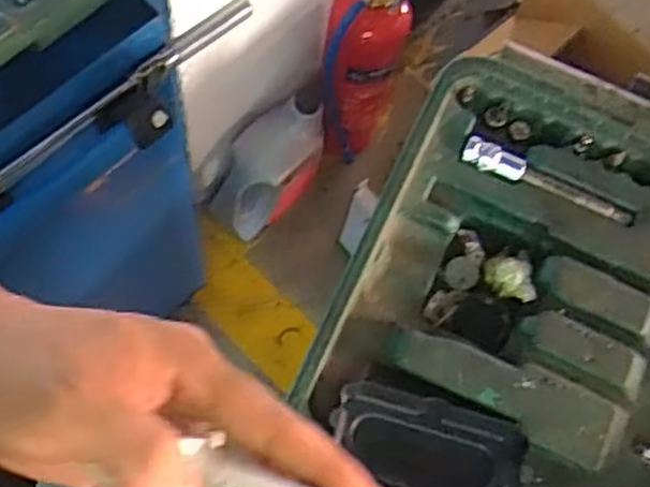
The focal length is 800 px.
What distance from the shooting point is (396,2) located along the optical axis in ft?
4.224

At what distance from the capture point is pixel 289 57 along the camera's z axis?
137.8 centimetres

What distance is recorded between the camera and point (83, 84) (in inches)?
26.35

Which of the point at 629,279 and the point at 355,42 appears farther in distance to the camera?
the point at 355,42

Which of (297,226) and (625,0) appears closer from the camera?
(625,0)

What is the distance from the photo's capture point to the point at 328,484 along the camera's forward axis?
28.8 cm

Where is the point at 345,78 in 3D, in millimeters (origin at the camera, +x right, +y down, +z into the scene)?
(36, -285, 1385)

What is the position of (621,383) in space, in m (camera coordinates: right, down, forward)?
(0.177, 0.083, 0.495)

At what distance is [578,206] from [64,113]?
1.380 ft

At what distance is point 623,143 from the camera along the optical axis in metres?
0.541

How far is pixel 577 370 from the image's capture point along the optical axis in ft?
1.613

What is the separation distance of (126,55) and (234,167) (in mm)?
712

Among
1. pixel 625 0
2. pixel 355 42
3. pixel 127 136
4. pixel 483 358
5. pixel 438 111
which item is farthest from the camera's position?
pixel 625 0

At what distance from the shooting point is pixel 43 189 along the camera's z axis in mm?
662

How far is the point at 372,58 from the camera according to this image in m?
1.364

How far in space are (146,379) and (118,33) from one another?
0.465m

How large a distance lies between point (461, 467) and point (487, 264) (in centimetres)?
12.8

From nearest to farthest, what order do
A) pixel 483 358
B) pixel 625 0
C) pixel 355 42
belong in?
pixel 483 358, pixel 355 42, pixel 625 0

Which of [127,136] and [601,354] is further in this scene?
[127,136]

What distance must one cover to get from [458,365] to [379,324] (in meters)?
0.053

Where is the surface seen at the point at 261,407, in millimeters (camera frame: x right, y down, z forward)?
(-23, 59, 290)

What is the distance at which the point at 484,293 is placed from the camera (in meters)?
0.531

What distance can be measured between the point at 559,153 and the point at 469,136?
6.2 centimetres
